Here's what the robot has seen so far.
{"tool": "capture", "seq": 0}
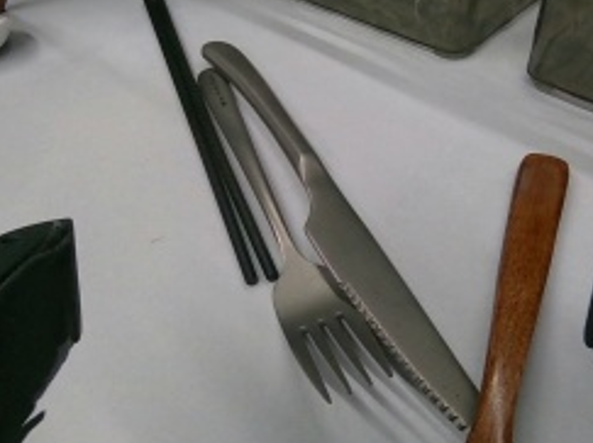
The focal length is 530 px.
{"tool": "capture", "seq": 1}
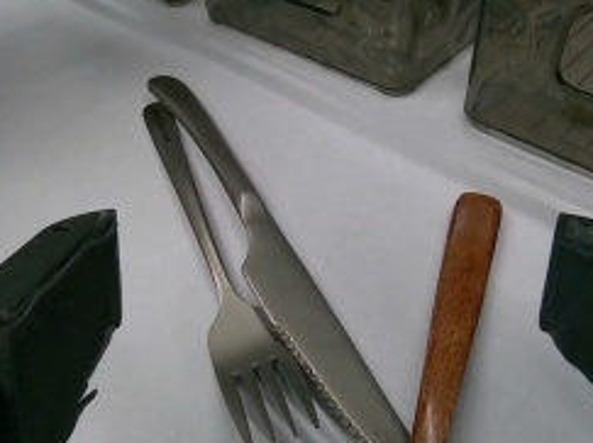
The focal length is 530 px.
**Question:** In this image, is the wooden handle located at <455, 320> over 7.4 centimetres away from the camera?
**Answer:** Yes

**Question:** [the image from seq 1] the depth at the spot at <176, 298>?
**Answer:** Maybe 18.4 centimetres.

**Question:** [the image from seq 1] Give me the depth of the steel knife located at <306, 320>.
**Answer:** That's 16.8 centimetres.

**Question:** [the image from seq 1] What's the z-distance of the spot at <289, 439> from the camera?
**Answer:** 14.9 centimetres, roughly.

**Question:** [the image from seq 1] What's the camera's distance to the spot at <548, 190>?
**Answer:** It's 19.8 centimetres away.

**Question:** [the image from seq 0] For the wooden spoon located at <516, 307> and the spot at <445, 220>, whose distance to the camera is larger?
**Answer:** I'd go with the spot at <445, 220>.

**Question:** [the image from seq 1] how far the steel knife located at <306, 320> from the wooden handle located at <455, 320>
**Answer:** They're about 4.5 centimetres apart.

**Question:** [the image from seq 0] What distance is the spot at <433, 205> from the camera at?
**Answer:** Maybe 18.9 centimetres.

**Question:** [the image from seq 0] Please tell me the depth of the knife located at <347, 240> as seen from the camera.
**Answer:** The depth is 18.1 centimetres.

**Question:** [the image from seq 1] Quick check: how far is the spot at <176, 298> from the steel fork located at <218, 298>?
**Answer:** Roughly 1.5 centimetres.

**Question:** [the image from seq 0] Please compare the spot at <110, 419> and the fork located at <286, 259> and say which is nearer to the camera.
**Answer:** The spot at <110, 419> is closest.

